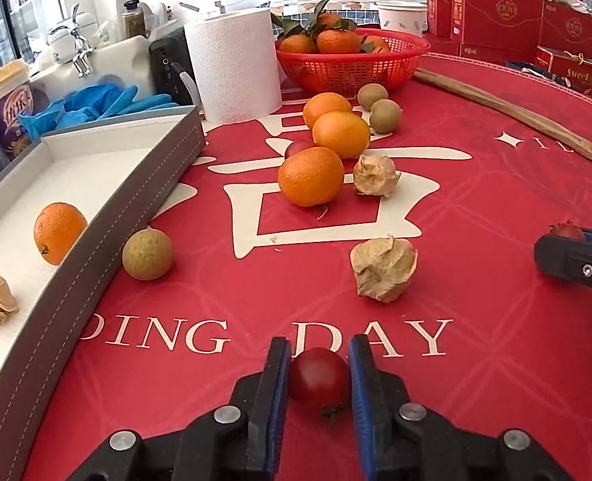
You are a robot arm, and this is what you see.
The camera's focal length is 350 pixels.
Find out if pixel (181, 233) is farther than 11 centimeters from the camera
yes
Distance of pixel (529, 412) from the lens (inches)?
About 4 inches from the camera.
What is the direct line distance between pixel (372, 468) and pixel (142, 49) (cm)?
Somewhere around 38 centimeters.
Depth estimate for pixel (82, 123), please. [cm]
It's 28 centimeters away.
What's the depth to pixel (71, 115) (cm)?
The depth is 29 centimeters.
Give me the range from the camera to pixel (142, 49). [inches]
Approximately 12 inches.
